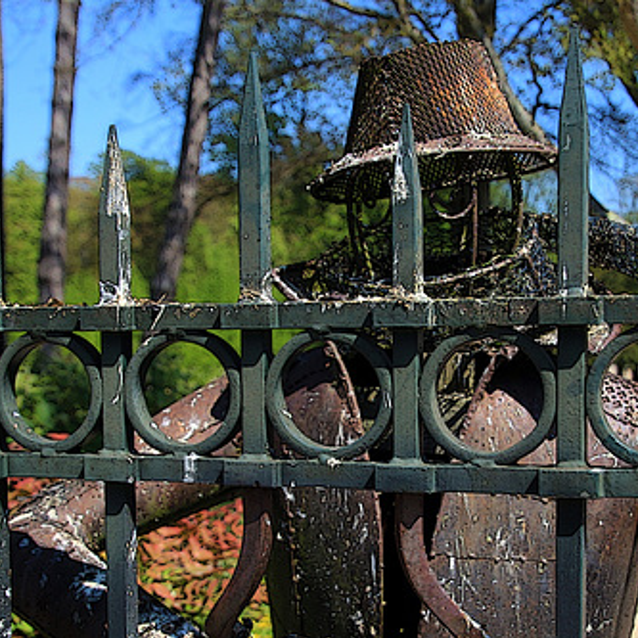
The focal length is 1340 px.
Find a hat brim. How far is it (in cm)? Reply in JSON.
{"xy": [435, 165], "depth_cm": 157.7}
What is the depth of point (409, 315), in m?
1.125
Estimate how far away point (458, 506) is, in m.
1.445
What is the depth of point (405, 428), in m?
1.145
